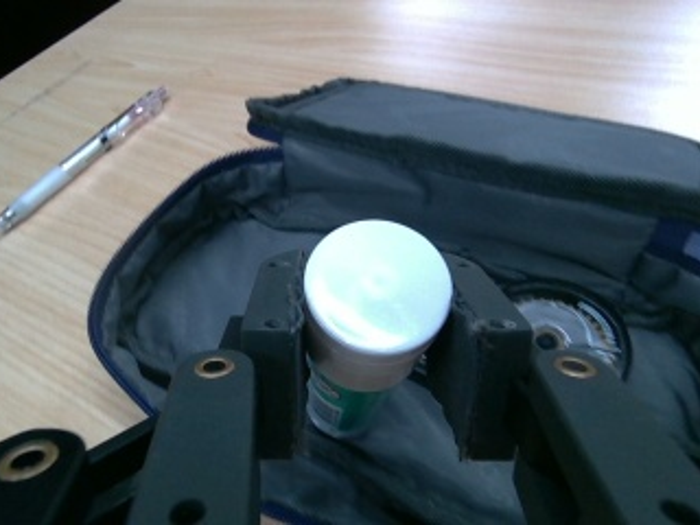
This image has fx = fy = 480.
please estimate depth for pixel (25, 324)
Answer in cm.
22.1 centimetres.
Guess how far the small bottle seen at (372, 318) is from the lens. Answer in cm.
8.3 centimetres.
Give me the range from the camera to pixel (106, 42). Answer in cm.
41.6 centimetres.
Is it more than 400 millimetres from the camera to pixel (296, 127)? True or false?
False.
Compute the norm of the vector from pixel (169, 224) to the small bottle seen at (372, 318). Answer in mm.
148 millimetres.
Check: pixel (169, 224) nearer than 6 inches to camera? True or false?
False.
